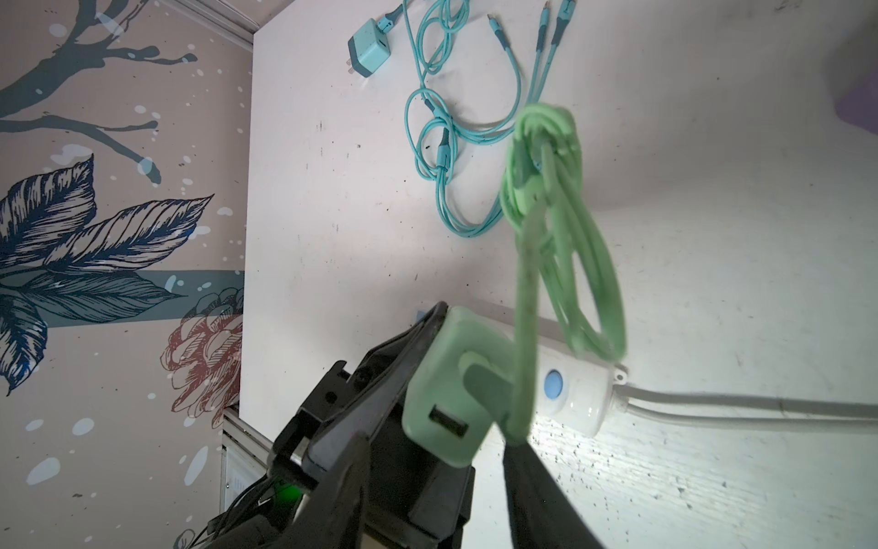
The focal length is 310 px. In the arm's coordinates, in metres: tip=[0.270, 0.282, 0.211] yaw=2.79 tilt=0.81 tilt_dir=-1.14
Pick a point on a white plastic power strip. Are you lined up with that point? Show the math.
White plastic power strip: pixel (575, 385)
Spot straight below the gripper: (434, 445)
Offset right in the image ≈ 0.004 m
Offset up in the image ≈ -0.020 m, ignoring height (the point only appears above the landing spot because of the viewpoint)
Image right, in the arm's axes = (cos(yaw), sin(yaw)) = (cos(2.79), sin(2.79)) = (-0.939, 0.344)
Image up, in the arm's axes = (-sin(yaw), cos(yaw)) = (-0.344, -0.939)
Move = offset right × image right + offset up × image up = 0.004 × (-0.939, 0.344) + (-0.020) × (-0.344, -0.939) = (0.003, 0.020) m
New position = tip + move = (0.270, 0.282) + (0.003, 0.020) = (0.273, 0.302) m
Distance to move = √(0.003² + 0.020²) = 0.02022 m
Lined up (within 0.02 m)? 0.02022 ≥ 0.02, so no
